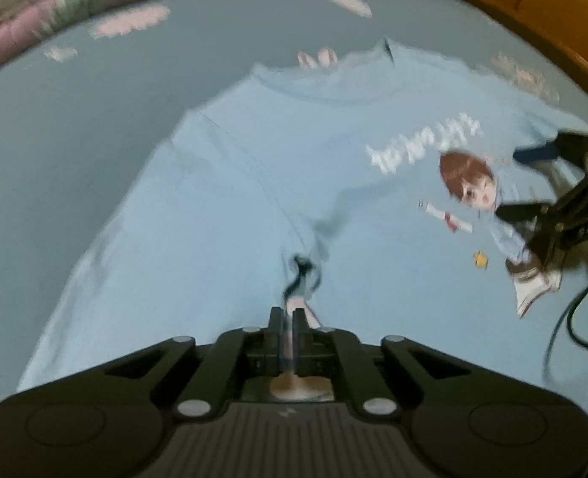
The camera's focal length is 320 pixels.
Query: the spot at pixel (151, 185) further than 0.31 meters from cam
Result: no
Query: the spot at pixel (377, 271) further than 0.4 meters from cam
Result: no
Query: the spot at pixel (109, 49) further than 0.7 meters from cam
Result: no
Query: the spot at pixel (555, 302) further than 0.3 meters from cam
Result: no
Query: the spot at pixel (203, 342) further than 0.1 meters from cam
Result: yes
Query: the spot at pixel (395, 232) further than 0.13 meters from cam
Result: yes
